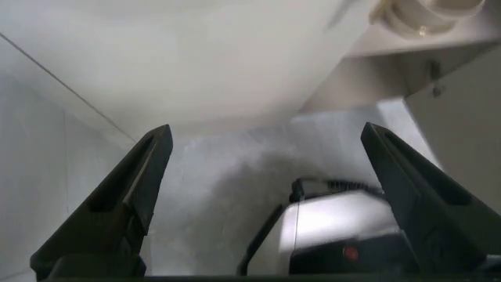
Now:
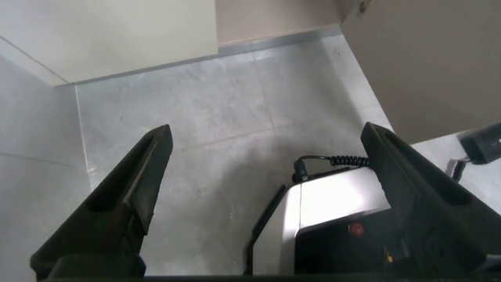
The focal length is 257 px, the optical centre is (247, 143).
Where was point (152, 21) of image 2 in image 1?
[251, 107]
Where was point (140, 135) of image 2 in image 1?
[201, 197]
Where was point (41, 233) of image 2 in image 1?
out of view
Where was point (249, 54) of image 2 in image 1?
[309, 116]
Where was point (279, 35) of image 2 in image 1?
[350, 108]
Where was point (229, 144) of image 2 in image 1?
hidden
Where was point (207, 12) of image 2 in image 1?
[304, 99]
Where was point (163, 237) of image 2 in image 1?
out of view
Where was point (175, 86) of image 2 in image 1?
[237, 147]
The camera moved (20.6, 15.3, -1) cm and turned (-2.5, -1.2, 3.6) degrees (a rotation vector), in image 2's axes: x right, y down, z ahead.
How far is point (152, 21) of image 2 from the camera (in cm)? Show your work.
Same point in image 1: (251, 107)
Lens distortion: small
Corrected for the turn = (251, 107) rotated by (2.5, 1.2, -3.6) degrees = (254, 95)
Parallax in x = 254 - 152 = 102 px
Pixels from centre = 254 - 247 = 7 px
Depth = (focal length * move right - pixels from centre * move ahead) / parallax = (257 * 20.6 - 7 * (-1)) / 102 = (5294.2 - (-7)) / 102 = 5301.2 / 102 = 52.0 cm
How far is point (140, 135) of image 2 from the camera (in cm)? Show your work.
Same point in image 1: (201, 197)
Lens distortion: small
Corrected for the turn = (201, 197) rotated by (2.5, 1.2, -3.6) degrees = (210, 188)
Parallax in x = 210 - 140 = 70 px
Pixels from centre = 210 - 247 = -37 px
Depth = (focal length * move right - pixels from centre * move ahead) / parallax = (257 * 20.6 - (-37) * (-1)) / 70 = (5294.2 - 37) / 70 = 5257.2 / 70 = 75.1 cm
